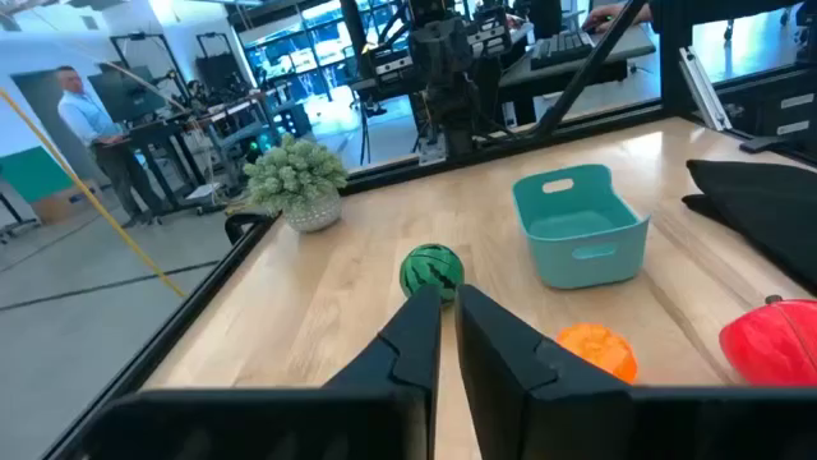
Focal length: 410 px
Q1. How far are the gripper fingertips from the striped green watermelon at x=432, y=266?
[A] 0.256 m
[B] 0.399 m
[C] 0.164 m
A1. [A]

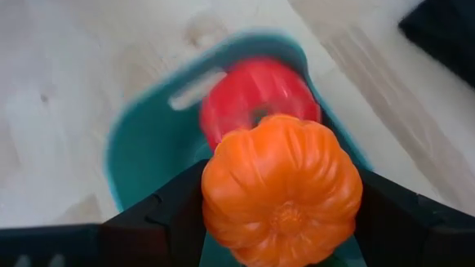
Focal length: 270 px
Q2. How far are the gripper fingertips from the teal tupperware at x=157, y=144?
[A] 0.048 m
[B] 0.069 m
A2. [B]

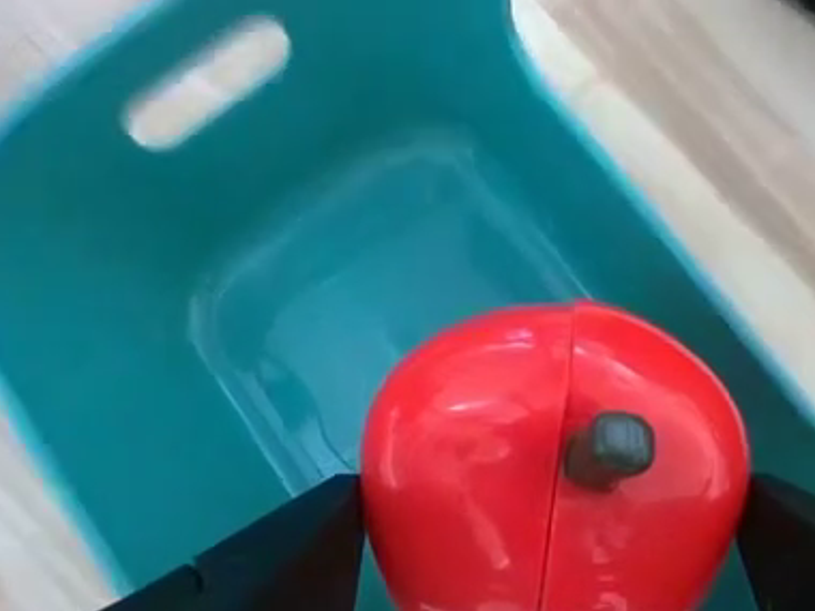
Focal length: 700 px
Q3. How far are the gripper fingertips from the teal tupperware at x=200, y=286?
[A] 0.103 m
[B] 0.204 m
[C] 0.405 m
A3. [A]

